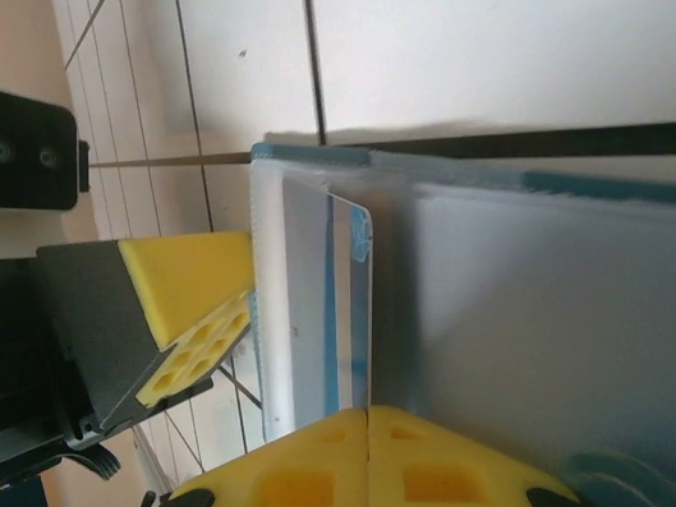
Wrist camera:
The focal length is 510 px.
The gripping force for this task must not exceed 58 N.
delta depth the spot at (151, 410) vs the spot at (404, 123), in m? Tell me briefly.
Answer:
Just about 0.074m.
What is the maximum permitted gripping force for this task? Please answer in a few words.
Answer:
58 N
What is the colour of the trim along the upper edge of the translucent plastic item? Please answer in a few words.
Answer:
Teal blue
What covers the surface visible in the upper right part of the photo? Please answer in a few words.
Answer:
Large tiles
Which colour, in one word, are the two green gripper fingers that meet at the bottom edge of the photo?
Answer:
Yellow
Depth of the point @ (348, 309) from the viewer, in m? Tell me briefly.
Answer:
Around 0.120m.
